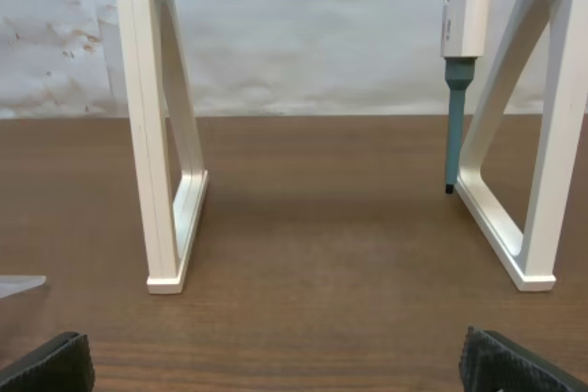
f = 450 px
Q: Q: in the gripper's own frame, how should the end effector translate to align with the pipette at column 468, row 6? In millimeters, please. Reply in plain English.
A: Move the gripper 106 millimeters to the right and 51 millimeters up.
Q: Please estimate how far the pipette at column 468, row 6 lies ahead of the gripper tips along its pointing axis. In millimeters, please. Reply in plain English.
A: It's 208 millimeters.
